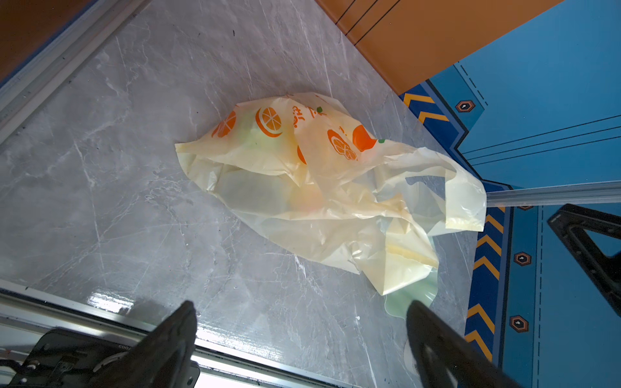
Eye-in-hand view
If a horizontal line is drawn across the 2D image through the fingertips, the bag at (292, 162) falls above it.
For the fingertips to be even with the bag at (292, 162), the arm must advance 0.241 metres.
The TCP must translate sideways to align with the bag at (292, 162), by 0.012 metres left.
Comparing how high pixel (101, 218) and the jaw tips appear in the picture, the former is higher.
